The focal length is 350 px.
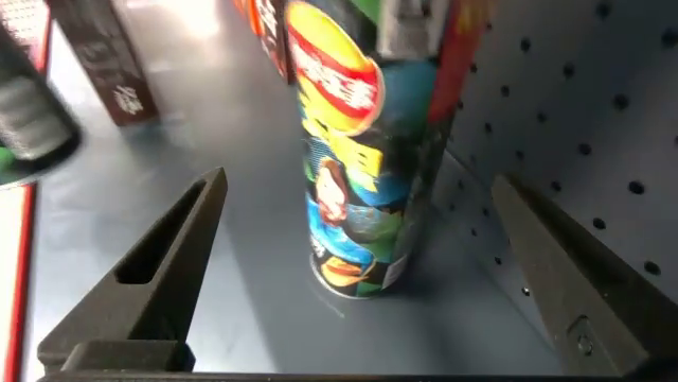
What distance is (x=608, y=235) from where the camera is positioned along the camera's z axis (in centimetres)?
15.7

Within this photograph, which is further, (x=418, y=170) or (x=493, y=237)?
(x=493, y=237)

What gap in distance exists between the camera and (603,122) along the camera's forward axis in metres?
0.145

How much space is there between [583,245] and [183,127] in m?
0.319

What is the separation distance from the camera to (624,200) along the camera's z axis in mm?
146

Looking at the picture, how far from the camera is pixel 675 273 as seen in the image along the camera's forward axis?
0.138 m

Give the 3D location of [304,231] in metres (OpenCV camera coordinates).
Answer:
(-0.025, 0.032, 0.270)

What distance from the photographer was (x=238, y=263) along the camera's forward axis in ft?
0.819

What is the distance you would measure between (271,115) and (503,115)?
0.217 meters

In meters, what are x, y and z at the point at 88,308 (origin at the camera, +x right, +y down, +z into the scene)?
(-0.049, 0.023, 0.068)

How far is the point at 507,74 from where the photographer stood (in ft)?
0.595

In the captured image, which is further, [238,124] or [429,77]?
[238,124]

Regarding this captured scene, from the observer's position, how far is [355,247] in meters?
0.178

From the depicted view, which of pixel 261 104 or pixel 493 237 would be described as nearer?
pixel 493 237

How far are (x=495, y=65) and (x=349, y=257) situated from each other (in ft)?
0.429

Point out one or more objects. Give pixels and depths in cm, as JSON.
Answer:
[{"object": "back can", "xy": [360, 159], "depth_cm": 13.1}]

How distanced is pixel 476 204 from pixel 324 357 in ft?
0.459

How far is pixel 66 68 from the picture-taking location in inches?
14.68
